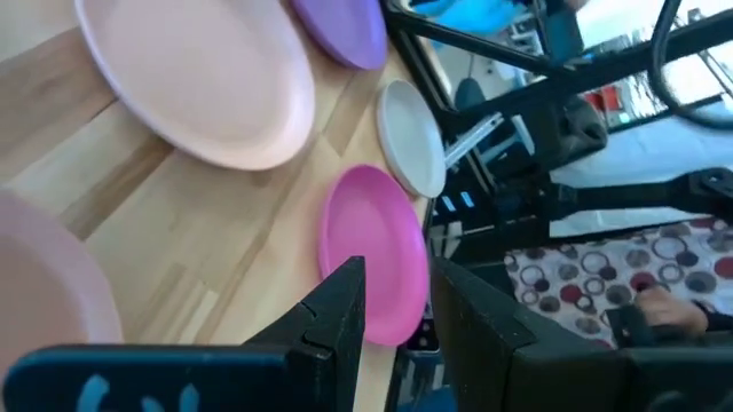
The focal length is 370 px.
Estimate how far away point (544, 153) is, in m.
1.955
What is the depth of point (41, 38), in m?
0.211
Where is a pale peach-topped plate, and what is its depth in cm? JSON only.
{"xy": [202, 61], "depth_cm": 29.8}
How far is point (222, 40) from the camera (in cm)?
32.1
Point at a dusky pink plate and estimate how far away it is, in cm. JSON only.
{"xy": [370, 224], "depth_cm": 44.4}
